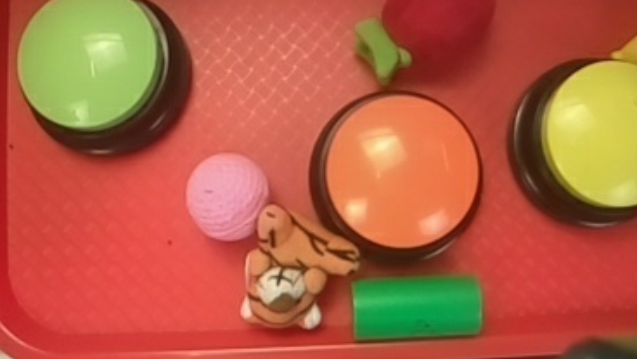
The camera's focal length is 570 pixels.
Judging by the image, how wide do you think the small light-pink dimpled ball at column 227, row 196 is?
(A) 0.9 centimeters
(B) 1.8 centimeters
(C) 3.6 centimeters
C
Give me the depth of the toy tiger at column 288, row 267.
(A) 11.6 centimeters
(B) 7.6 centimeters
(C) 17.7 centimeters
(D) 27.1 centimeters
D
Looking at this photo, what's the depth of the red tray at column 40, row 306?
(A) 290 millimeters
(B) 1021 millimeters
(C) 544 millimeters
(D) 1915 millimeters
A
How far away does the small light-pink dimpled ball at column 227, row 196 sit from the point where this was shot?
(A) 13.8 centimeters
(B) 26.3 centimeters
B
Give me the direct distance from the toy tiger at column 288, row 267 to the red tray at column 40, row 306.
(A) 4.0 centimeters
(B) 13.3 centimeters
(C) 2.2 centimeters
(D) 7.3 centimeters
B
